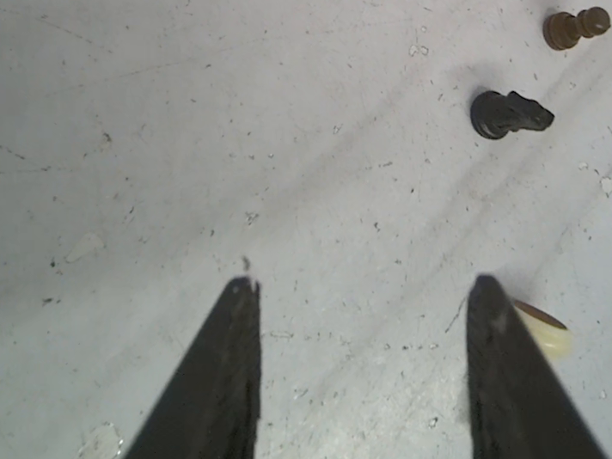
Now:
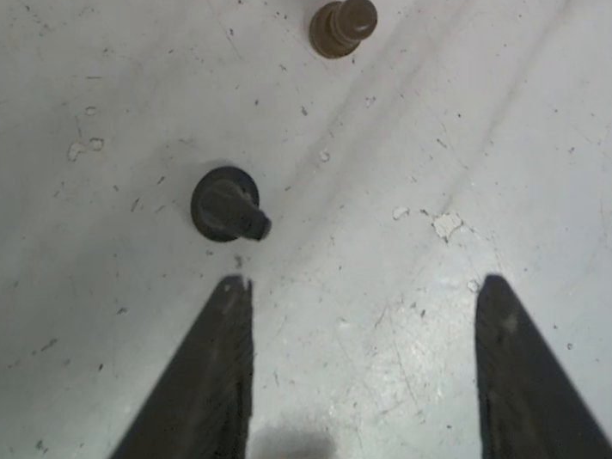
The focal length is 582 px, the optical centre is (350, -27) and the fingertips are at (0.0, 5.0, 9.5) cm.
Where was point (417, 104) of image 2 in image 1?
[598, 99]
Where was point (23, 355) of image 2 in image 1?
[373, 164]
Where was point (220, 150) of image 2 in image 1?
[488, 81]
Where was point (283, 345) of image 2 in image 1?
[509, 222]
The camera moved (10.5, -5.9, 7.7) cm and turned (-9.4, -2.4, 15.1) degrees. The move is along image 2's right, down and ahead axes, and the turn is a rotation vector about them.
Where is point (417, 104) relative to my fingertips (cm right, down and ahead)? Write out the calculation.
Same point in image 1: (598, 99)
Lens distortion: small
Corrected for the turn = (598, 99) rotated by (9.4, 2.4, -15.1) degrees = (636, -68)
Shift in x = 636 - 417 = 219 px
Pixels from centre = 636 - 350 = 286 px
Depth = (focal length * move right - pixels from centre * move ahead) / shift = (582 * 10.5 - 286 * 7.7) / 219 = (6111 - 2202.2) / 219 = 3908.8 / 219 = 17.8 cm
Right of the camera ≈ 2.1 cm
Down from the camera ≈ 3.8 cm
From the fingertips = (right, down, depth) - fingertips = (2.1, 3.8, 17.8) - (0.0, 5.0, 9.5) = (2.1, -1.2, 8.3) cm
Between the fingers? no
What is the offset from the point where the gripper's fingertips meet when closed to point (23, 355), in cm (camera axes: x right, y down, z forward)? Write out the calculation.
Same point in image 1: (373, 164)
Lens distortion: small
Corrected for the turn = (373, 164) rotated by (9.4, 2.4, -15.1) degrees = (431, 49)
Shift in x = 431 - 23 = 408 px
Pixels from centre = 431 - 350 = 81 px
Depth = (focal length * move right - pixels from centre * move ahead) / shift = (582 * 10.5 - 81 * 7.7) / 408 = (6111 - 623.7) / 408 = 5487.3 / 408 = 13.4 cm
Right of the camera ≈ -7.5 cm
Down from the camera ≈ 8.2 cm
From the fingertips = (right, down, depth) - fingertips = (-7.5, 8.2, 13.4) - (0.0, 5.0, 9.5) = (-7.5, 3.2, 3.9) cm
Between the fingers? no
